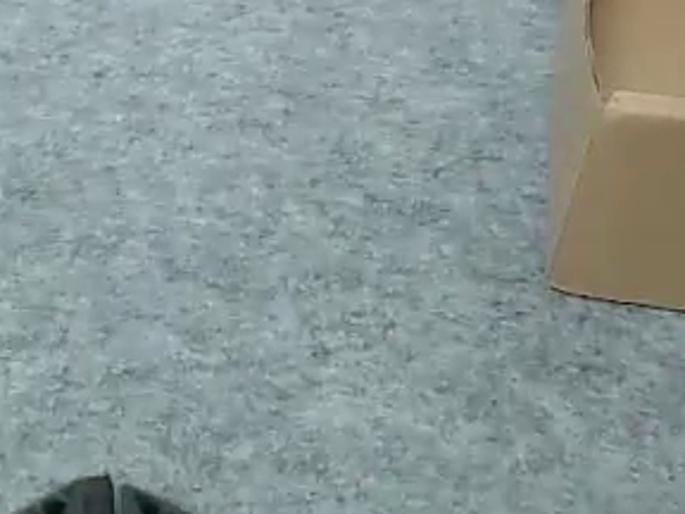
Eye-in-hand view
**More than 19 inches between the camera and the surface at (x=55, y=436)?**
no

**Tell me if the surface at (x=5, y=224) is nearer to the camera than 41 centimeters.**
yes

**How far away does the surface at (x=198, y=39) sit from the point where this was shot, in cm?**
40 centimeters

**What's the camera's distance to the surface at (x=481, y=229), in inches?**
13 inches

